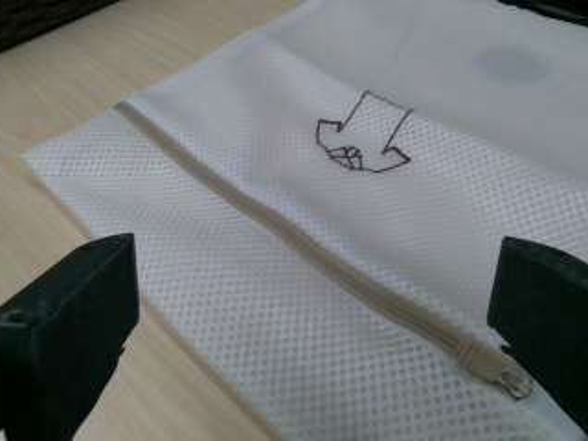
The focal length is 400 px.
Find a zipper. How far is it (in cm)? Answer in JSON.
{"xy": [486, 362], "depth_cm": 14.8}
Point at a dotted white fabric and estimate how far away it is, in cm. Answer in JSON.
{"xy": [526, 160], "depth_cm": 21.8}
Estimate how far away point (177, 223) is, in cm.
21.3
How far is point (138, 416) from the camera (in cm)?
15.9
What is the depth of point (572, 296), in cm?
7.1
